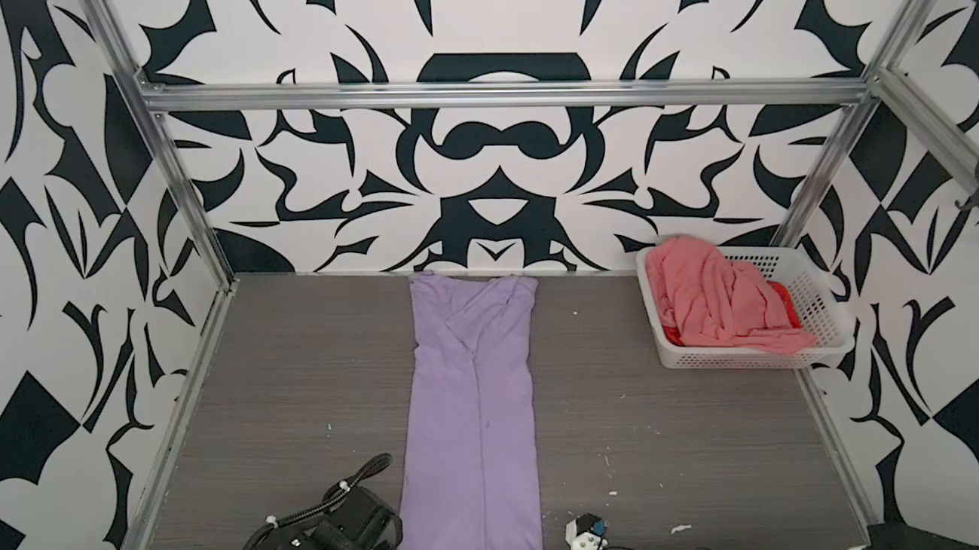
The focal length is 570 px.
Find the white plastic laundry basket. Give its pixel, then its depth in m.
(818, 312), 1.077 m
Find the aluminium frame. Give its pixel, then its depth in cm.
(897, 95), 86.7 cm
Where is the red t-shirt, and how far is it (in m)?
(793, 315), 1.091 m
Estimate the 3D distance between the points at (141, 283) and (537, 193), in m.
0.743
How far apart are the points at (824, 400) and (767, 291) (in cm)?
23.7
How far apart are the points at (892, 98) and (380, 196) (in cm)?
87.1
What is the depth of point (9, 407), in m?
0.695
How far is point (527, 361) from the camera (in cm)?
108.1
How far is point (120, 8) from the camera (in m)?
0.867
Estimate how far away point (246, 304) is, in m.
1.229
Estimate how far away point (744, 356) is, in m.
1.028
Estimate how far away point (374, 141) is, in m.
1.036
